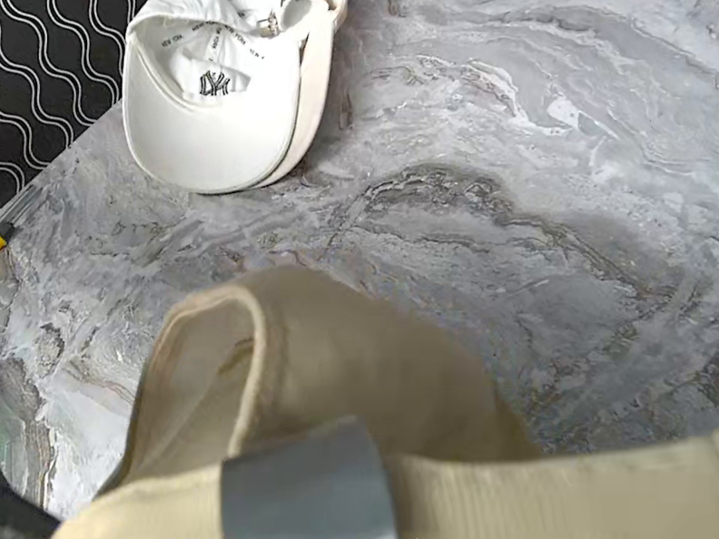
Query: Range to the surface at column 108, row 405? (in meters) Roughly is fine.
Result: The camera is 0.46 meters from the surface at column 108, row 405.
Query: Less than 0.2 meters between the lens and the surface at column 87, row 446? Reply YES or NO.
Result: NO
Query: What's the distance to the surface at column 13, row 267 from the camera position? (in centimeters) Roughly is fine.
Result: That's 58 centimeters.
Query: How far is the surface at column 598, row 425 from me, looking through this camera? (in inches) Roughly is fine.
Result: Roughly 15 inches from the viewpoint.
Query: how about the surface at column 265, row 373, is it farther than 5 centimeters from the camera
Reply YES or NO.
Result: YES
